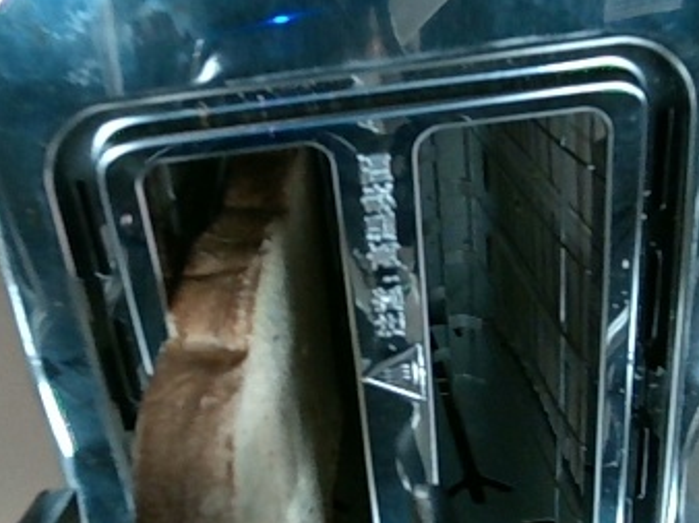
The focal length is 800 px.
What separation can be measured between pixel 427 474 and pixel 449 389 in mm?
75

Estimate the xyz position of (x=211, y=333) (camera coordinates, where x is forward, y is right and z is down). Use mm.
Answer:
(154, -27, 14)

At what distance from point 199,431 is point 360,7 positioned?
77mm

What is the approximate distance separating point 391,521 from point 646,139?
0.102 meters

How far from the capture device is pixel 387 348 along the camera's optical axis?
0.167 m

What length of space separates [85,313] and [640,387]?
11.8cm

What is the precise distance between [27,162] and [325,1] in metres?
0.061

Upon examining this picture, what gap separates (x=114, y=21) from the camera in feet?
0.432

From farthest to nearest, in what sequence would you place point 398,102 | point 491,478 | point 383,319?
point 491,478, point 383,319, point 398,102

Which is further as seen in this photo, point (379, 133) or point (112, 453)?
point (112, 453)

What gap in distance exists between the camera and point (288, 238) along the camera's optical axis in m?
0.180

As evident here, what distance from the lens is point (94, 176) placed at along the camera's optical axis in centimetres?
14.5

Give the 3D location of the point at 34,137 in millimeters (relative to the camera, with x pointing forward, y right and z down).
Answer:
(140, -57, -22)

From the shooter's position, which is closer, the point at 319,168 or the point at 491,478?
the point at 319,168

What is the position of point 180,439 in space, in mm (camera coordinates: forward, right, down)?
(136, -29, 30)

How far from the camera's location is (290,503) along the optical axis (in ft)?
0.544

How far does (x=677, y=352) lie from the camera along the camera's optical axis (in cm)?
17.4

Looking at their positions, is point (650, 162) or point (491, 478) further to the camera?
point (491, 478)

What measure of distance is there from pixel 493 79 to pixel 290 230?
61mm

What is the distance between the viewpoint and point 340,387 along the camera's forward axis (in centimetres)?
18.4

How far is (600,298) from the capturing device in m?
0.169

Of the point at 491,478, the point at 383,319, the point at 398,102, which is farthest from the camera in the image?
the point at 491,478

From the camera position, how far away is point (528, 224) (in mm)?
209
